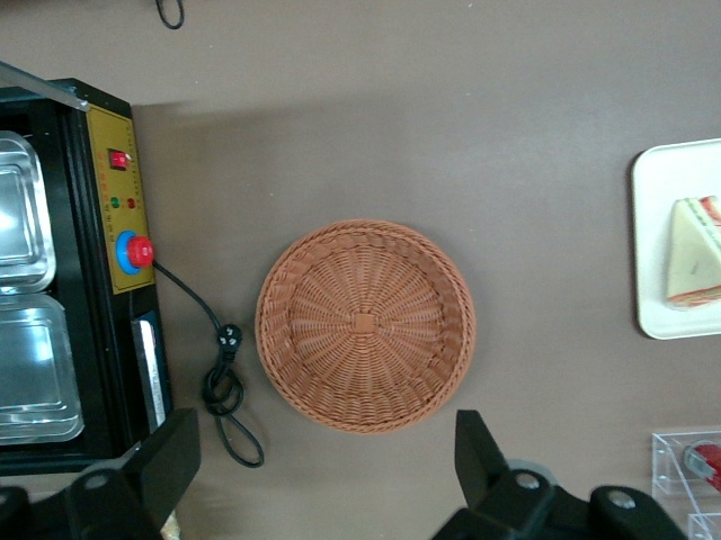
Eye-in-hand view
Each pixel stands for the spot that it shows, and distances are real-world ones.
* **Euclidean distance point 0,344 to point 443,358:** 0.580 metres
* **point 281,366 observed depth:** 0.605 metres
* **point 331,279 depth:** 0.613 metres
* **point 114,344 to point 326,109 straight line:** 0.408 metres
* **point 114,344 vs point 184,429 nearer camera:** Point 184,429
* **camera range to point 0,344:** 0.560 metres
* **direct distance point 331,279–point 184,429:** 0.480 metres
